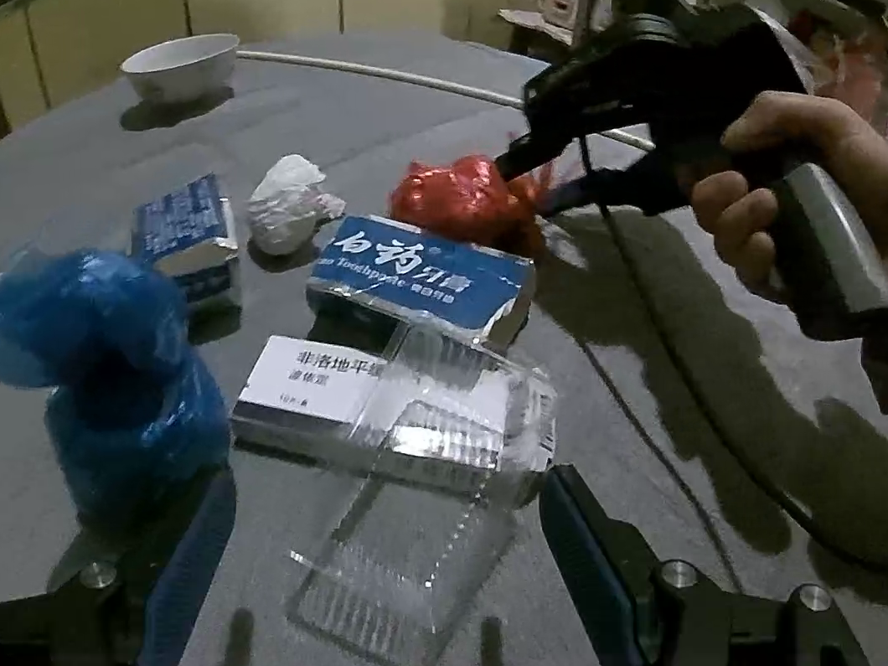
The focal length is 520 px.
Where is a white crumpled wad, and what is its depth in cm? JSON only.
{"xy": [289, 199], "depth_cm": 26.5}
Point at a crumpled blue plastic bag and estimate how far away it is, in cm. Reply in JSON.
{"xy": [117, 367], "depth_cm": 14.0}
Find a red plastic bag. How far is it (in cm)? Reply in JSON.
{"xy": [456, 195], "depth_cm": 24.9}
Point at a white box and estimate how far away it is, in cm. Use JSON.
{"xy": [302, 392], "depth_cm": 20.3}
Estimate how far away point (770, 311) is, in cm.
26.6
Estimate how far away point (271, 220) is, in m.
0.27
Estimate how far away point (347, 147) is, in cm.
37.6
